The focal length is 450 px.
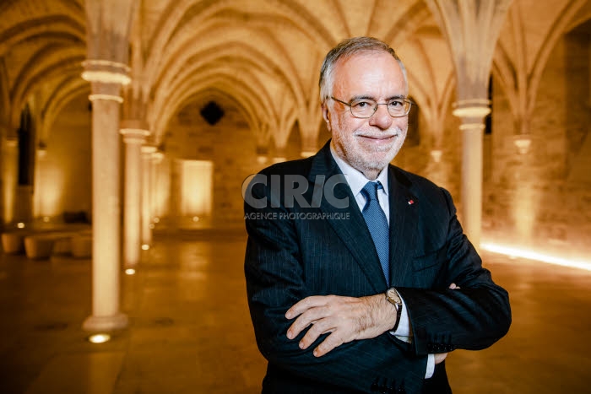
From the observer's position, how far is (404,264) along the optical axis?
145 cm

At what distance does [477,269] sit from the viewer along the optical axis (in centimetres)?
158

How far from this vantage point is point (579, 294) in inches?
296

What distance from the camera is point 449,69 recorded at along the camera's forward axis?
15.1m

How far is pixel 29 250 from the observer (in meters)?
10.4

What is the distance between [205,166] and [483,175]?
14809 millimetres

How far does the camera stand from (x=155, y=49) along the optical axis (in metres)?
9.63

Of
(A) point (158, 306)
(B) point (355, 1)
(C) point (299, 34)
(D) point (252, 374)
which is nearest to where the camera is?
(D) point (252, 374)

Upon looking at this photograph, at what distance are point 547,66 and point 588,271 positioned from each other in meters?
5.77

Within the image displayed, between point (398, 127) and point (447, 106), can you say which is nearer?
point (398, 127)

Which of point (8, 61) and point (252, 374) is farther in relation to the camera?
point (8, 61)

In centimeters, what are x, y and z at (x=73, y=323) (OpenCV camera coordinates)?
(-275, 157, 564)

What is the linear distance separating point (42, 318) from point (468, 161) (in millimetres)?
6810

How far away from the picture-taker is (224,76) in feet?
65.8

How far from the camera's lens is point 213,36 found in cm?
1412

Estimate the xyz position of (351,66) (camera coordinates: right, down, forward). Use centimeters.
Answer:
(17, -40, 140)

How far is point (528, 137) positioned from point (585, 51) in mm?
2559

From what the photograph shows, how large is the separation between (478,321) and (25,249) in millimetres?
11924

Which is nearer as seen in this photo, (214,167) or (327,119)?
(327,119)

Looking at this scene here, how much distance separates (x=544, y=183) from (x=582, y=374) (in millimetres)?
9466

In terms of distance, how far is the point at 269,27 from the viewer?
44.9 ft

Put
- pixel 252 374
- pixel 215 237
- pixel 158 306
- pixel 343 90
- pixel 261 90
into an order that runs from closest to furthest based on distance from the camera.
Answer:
pixel 343 90 < pixel 252 374 < pixel 158 306 < pixel 215 237 < pixel 261 90

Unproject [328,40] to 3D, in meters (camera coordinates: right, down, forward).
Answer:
(0.75, -3.62, 10.53)
